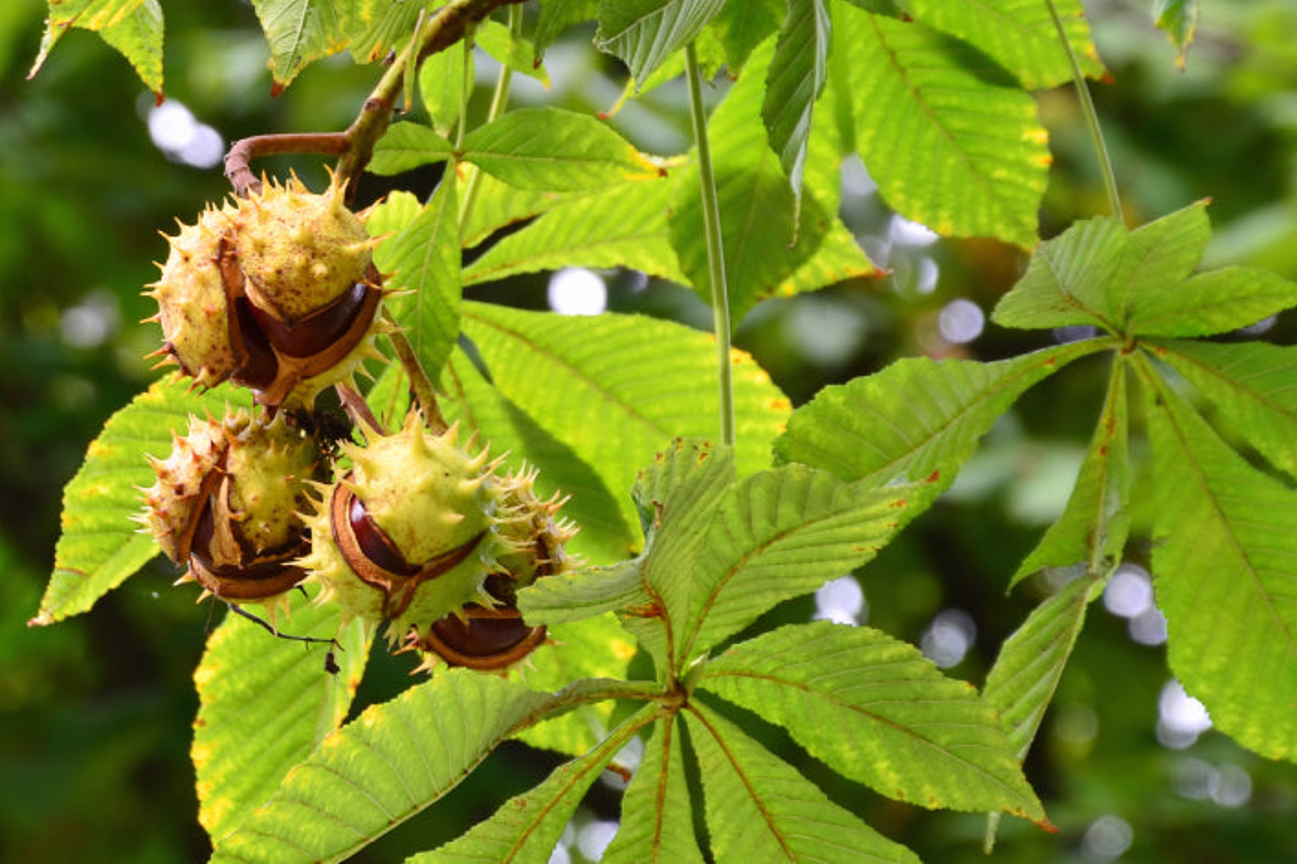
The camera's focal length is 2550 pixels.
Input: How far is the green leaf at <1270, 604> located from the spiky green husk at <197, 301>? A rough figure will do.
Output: 32 centimeters or so.
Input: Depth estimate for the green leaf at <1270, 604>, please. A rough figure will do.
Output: Roughly 73 centimeters from the viewpoint.
